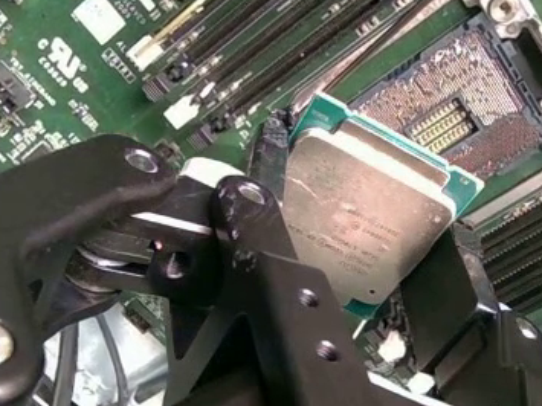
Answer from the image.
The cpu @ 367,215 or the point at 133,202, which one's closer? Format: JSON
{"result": "point at 133,202"}

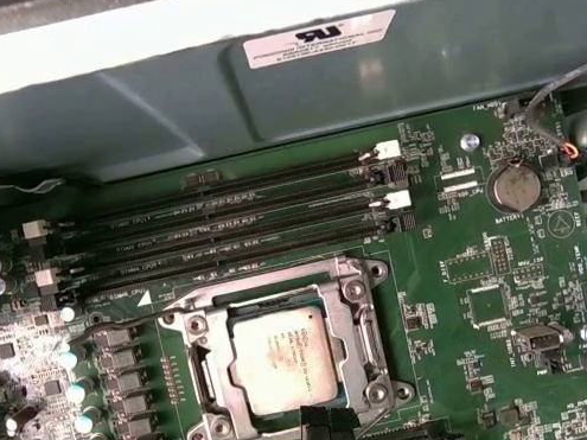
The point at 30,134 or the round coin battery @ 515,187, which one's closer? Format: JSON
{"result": "point at 30,134"}

